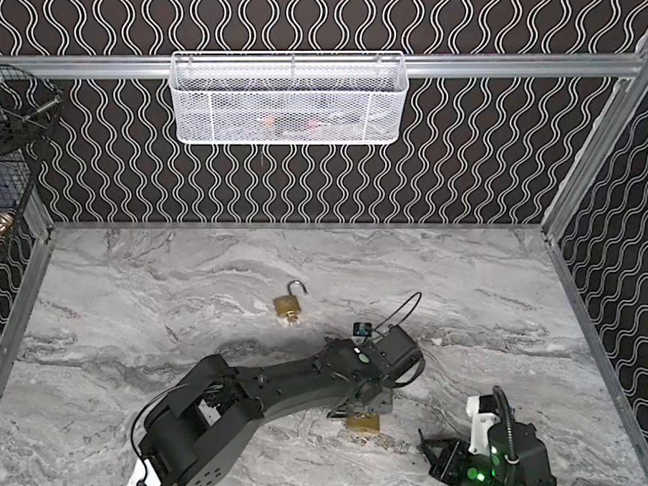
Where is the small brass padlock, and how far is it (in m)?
(288, 308), 1.069 m
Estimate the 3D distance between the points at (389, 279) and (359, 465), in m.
0.413
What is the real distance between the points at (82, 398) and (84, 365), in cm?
6.8
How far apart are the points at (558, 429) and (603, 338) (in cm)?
28.5
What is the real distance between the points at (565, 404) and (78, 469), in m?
0.853
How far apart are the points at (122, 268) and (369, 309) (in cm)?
53.2
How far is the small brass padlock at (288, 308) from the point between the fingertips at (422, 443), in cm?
36.0
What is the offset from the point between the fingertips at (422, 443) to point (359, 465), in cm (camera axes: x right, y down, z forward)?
-9.7, 4.4, 2.4
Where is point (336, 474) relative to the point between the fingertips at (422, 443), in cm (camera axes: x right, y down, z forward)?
-13.7, 5.5, 1.4
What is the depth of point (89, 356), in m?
1.015
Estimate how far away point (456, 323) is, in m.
1.066
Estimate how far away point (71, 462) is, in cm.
88.8
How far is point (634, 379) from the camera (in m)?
0.988
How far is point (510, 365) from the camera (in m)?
1.007
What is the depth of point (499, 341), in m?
1.036
